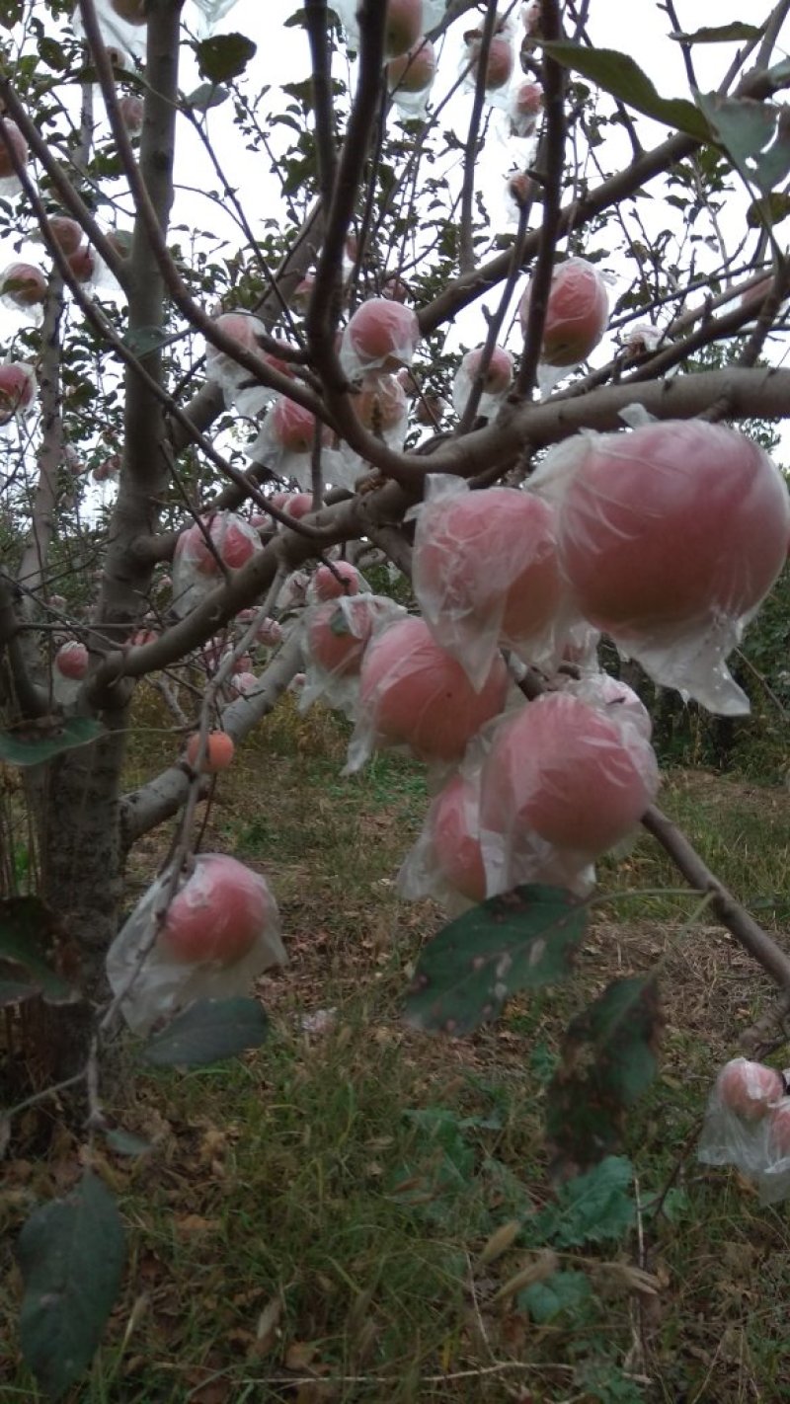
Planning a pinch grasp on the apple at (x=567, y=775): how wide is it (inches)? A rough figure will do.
The apple at (x=567, y=775) is approximately 3 in in width.
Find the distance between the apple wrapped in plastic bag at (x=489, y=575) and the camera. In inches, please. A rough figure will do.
The estimated depth of the apple wrapped in plastic bag at (x=489, y=575) from the camera is 25 in.
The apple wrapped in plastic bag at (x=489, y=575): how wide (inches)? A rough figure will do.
From the image, the width of the apple wrapped in plastic bag at (x=489, y=575) is estimated at 3 in.
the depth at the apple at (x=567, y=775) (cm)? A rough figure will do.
The distance from the camera to the apple at (x=567, y=775) is 62 cm.
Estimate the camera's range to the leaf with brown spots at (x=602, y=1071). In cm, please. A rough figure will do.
From the viewpoint of this photo, the leaf with brown spots at (x=602, y=1071) is 52 cm away.
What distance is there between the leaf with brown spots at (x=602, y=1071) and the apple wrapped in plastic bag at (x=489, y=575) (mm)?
The real-world distance between the leaf with brown spots at (x=602, y=1071) and the apple wrapped in plastic bag at (x=489, y=575) is approximately 241 mm.
